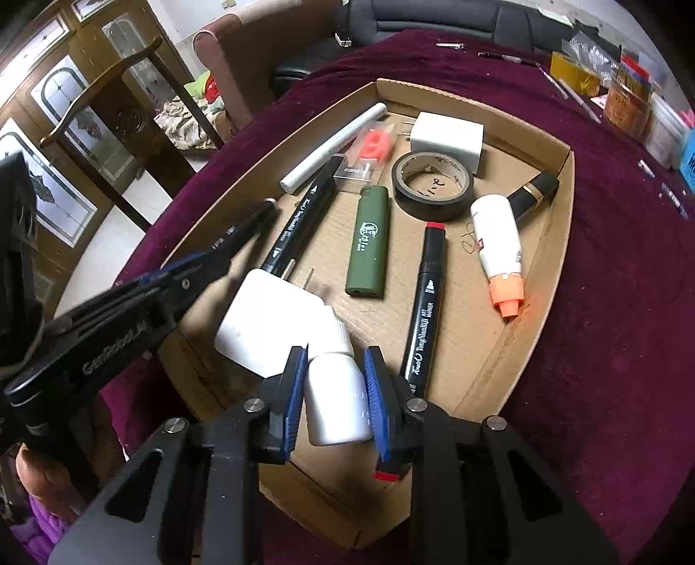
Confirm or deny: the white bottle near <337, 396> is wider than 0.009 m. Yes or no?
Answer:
yes
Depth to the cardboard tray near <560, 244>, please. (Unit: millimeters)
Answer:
~106 mm
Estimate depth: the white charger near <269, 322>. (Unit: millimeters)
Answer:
~128 mm
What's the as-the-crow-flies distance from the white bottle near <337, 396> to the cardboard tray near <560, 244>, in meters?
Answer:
~0.140 m
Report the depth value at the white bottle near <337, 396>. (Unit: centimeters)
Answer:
~9.4 cm
